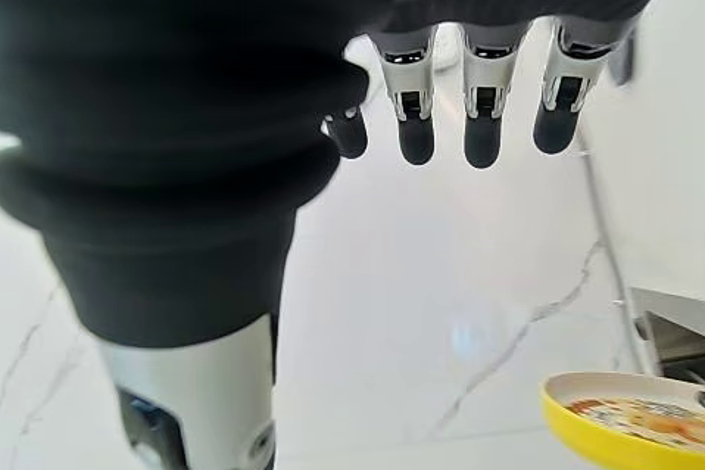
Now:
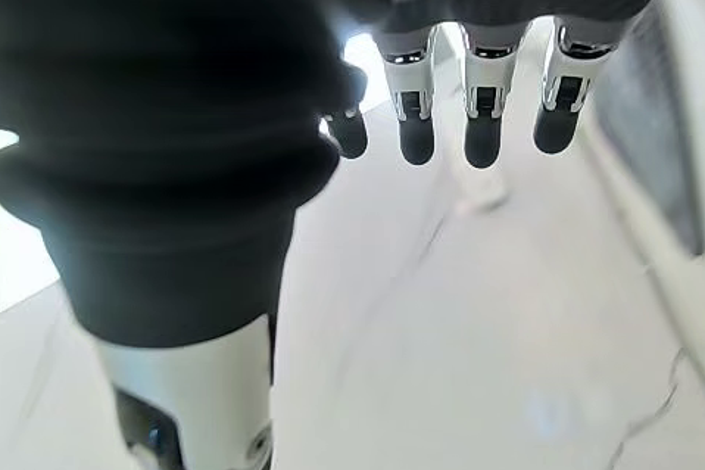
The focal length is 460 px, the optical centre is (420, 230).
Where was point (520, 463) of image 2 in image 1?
[426, 332]
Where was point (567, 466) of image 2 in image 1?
[470, 339]
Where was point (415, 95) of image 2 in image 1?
on the gripper
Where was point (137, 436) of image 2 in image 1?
on the gripper
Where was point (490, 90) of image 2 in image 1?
on the gripper
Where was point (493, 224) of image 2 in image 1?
hidden
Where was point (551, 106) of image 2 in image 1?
on the gripper
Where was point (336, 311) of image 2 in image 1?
hidden
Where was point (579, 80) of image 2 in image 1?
on the gripper
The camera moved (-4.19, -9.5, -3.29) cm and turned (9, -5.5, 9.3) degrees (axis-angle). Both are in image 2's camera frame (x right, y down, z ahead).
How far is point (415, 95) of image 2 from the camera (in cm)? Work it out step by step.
Match in image 1: it moves with the camera, so can't triangulate
Estimated depth ≈ 19.0 cm
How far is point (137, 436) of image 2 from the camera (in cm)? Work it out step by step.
Match in image 1: it moves with the camera, so can't triangulate
Estimated depth ≈ 7.3 cm
